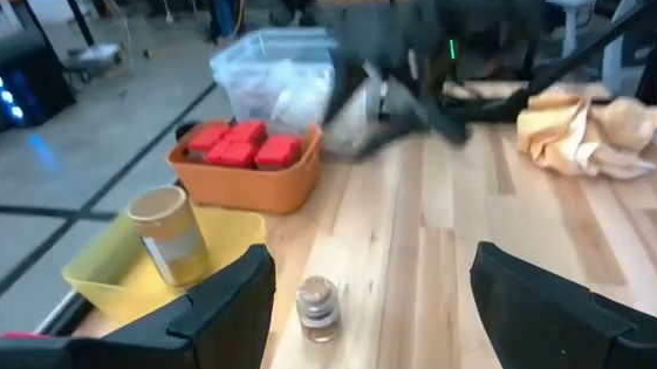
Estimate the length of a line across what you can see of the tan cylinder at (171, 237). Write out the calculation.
True size: about 5.6 cm
Endpoints: (148, 250), (196, 224)
Size in pixels = sqrt((196 - 148)^2 + (250 - 224)^2) = 55 px
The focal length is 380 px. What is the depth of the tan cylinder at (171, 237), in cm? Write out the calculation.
Depth = focal length * true size / size in pixels = 380 * 5.6 / 55 = 38.7 cm
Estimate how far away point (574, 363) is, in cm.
6.6
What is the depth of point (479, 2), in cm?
24.8
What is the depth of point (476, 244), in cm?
47.1
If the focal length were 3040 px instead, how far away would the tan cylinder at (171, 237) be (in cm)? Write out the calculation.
Depth = focal length * true size / size in pixels = 3040 * 5.6 / 55 = 309.5 cm
